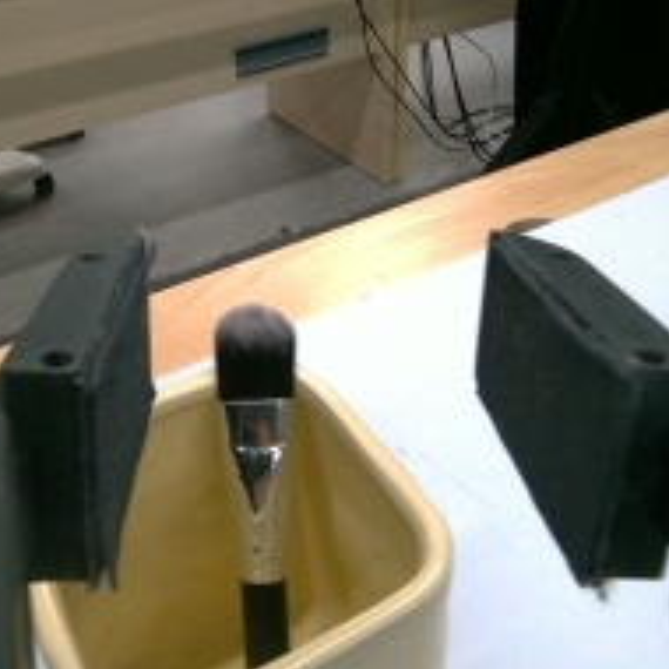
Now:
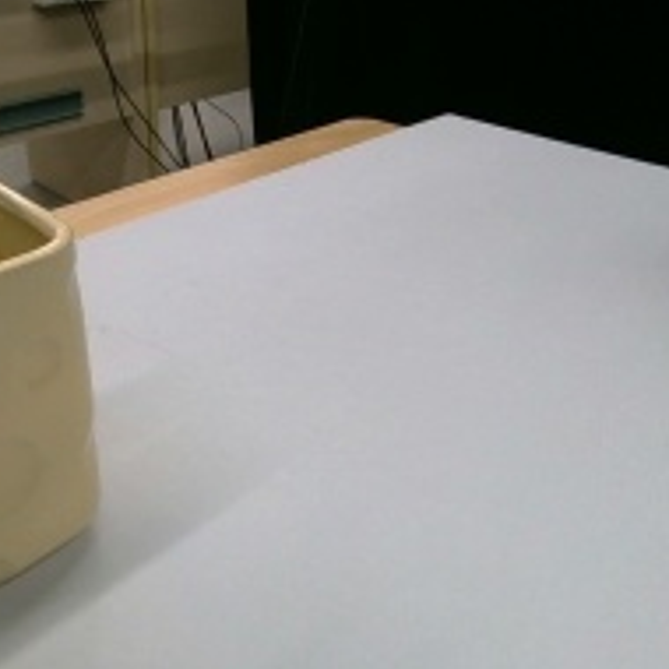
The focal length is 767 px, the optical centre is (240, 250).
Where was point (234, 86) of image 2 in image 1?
[492, 18]
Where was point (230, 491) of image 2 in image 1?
out of view
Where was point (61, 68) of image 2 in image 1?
[309, 4]
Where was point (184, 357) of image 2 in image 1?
[505, 510]
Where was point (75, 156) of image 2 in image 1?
[316, 92]
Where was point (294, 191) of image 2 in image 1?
[621, 239]
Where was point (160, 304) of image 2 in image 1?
[466, 414]
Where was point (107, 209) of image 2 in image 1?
[384, 235]
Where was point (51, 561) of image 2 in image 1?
out of view
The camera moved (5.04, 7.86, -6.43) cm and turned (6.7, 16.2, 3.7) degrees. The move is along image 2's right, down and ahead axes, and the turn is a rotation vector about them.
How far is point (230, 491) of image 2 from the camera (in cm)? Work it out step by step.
In image 1: out of view, so can't triangulate
Depth by eye: about 27.7 cm
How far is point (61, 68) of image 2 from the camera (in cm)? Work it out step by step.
In image 1: (309, 4)
Lens distortion: small
Corrected for the turn = (309, 4) rotated by (-6.7, -16.2, -3.7) degrees = (78, 100)
Disparity in y = 100 - 68 = 32 px
Pixels from centre = 100 - 250 = -150 px
Depth = (focal length * move down - pixels from centre * move ahead) / disparity = (767 * 7.86 - (-150) * (-6.43)) / 32 = (6028.62 - 964.5) / 32 = 5064.12 / 32 = 158.3 cm
